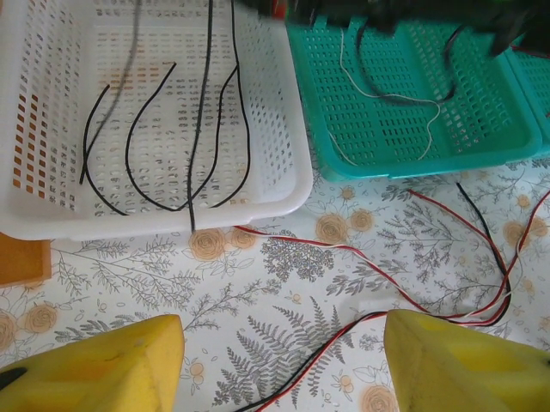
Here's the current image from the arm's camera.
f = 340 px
- Compare the spot at (247,393) with the spot at (504,245): which one is closer to the camera?
Options: the spot at (247,393) | the spot at (504,245)
- the spot at (247,393)
- What distance is the spot at (404,287) from the camera at?
Options: 11 in | 16 in
- 16 in
- how far the spot at (404,287) from the spot at (55,112)
Options: 17 in | 5 in | 3 in | 9 in
- 17 in
- Between the spot at (504,245) and the spot at (247,393), what's the distance?
Options: 15 in | 4 in | 29 in | 8 in
- 15 in
- How far apart, point to point, are the spot at (131,136) and the spot at (134,350)?
Options: 15 in | 47 in | 26 in | 83 in
- 15 in
- Camera-wise, the spot at (134,350) or the spot at (55,112), which is closer?
Options: the spot at (55,112) | the spot at (134,350)
- the spot at (134,350)
- What depth does the camera see the spot at (131,136) at?
Options: 5 in | 16 in | 9 in
- 16 in
